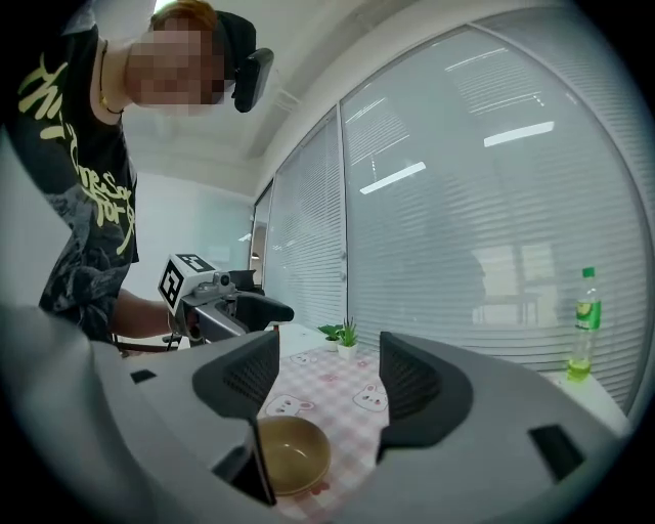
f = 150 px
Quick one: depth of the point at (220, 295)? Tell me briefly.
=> 20.2 cm from the camera.
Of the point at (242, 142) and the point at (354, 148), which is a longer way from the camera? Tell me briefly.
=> the point at (242, 142)
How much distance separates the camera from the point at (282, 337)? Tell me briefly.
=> About 64.6 cm from the camera.
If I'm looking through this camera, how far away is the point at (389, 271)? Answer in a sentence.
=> I'd estimate 53.8 cm.
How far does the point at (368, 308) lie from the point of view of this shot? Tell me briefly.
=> Depth: 58.2 cm.
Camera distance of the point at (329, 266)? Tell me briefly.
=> Looks like 77.3 cm.
